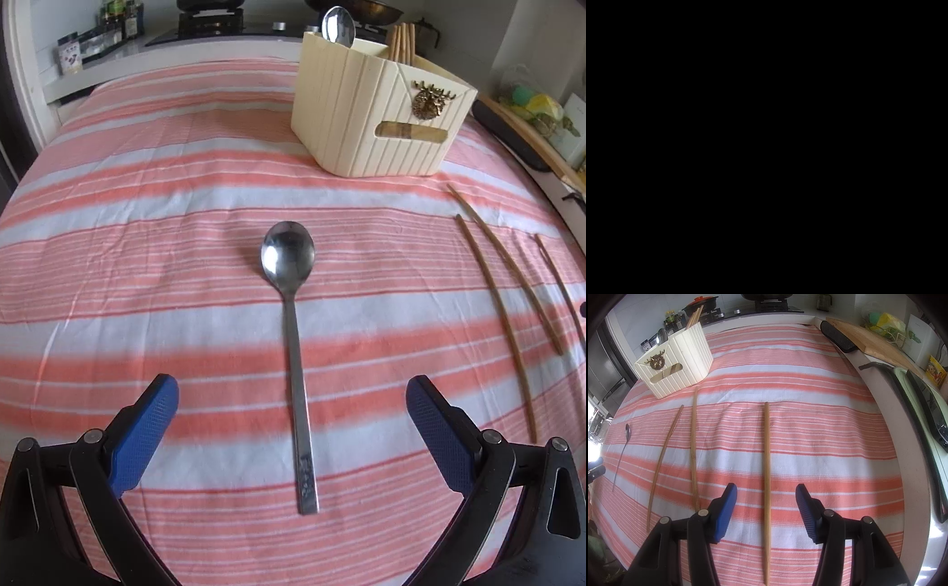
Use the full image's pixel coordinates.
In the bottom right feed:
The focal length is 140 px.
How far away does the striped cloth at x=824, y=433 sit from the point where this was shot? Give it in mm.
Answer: It's roughly 167 mm from the lens.
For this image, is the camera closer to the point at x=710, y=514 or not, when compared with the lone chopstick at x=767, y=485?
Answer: Yep.
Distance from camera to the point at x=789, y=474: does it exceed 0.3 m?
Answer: Nope.
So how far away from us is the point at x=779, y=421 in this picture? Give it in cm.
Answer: The point at x=779, y=421 sits about 18 cm away.
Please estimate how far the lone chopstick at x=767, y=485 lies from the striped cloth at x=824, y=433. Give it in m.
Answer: About 0.10 m apart.
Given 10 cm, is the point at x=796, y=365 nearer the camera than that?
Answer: Nope.
